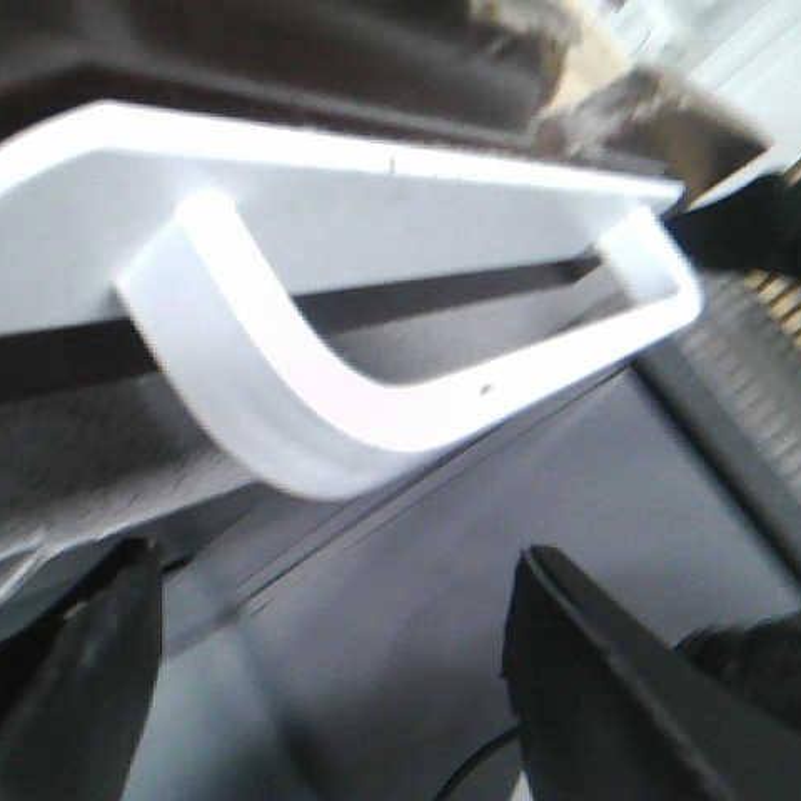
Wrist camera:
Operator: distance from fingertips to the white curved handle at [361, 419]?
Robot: It measures 4.5 centimeters.
